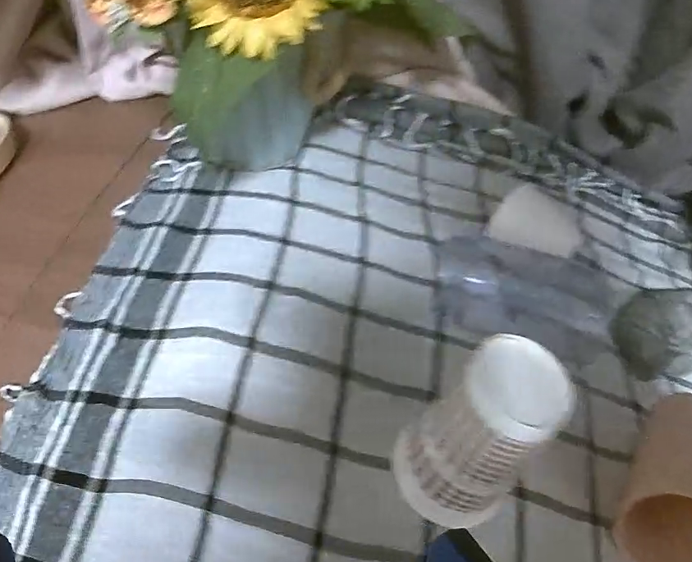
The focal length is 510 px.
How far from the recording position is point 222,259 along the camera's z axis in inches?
14.16

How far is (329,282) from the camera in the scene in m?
0.362

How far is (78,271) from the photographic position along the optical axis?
33.6 centimetres

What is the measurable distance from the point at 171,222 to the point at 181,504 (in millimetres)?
228

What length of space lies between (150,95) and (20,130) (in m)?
0.160

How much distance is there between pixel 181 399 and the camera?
27.2 cm

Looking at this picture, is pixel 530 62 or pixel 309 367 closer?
pixel 309 367

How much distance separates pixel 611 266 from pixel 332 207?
11.25 inches

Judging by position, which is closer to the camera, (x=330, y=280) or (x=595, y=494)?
(x=595, y=494)

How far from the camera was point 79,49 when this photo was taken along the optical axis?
1.758ft

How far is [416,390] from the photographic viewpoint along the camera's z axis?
0.310 m

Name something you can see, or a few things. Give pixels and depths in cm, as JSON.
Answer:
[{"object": "checked paper cup", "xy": [482, 441], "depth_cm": 21.2}, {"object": "plaid cloth", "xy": [227, 458], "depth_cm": 25.3}]

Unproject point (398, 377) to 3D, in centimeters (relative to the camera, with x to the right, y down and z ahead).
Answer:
(3.4, 5.9, 31.4)

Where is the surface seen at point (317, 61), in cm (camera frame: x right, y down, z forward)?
(-1.4, -17.9, 38.6)

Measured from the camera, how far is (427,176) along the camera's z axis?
1.626ft

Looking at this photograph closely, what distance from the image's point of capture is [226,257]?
0.362 meters

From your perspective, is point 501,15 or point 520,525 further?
point 501,15

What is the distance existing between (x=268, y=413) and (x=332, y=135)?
0.336 m
